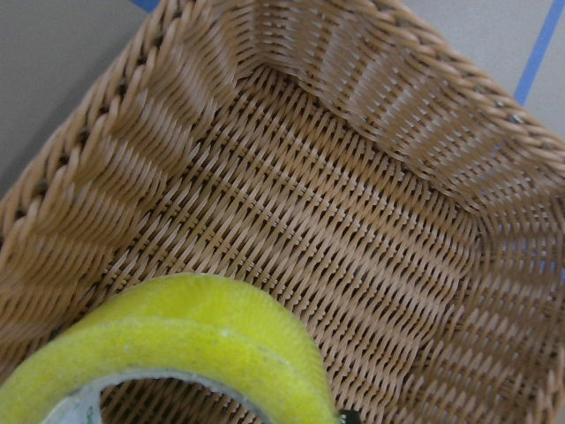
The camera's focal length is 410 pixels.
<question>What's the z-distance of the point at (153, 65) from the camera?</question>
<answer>In this image, the depth of the point at (153, 65) is roughly 15.5 cm.</answer>
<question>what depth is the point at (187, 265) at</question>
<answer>From the lens, the point at (187, 265) is about 20.9 cm away.</answer>
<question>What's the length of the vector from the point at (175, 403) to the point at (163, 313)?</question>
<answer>The vector from the point at (175, 403) to the point at (163, 313) has a length of 11.6 cm.</answer>
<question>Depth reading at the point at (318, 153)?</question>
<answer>The z-distance from the camera to the point at (318, 153) is 23.3 cm.</answer>
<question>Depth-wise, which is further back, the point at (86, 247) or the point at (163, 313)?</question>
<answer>In terms of distance to the camera, between the point at (86, 247) and the point at (163, 313) the larger belongs to the point at (86, 247).</answer>
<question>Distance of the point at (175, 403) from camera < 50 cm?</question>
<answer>yep</answer>
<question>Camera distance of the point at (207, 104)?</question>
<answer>The camera is separated from the point at (207, 104) by 20.7 cm.</answer>
